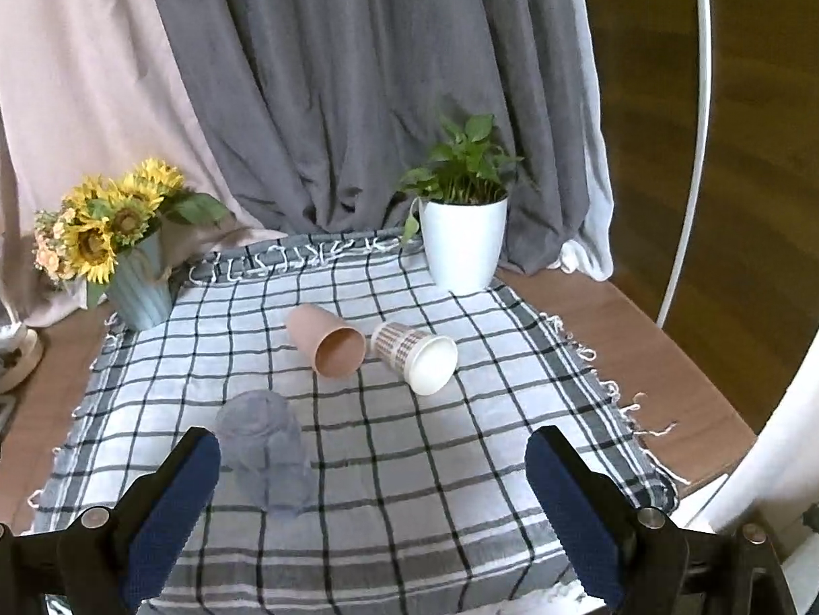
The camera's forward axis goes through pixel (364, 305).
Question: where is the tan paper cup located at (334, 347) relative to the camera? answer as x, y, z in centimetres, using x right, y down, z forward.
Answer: (-5.0, 4.1, 54.1)

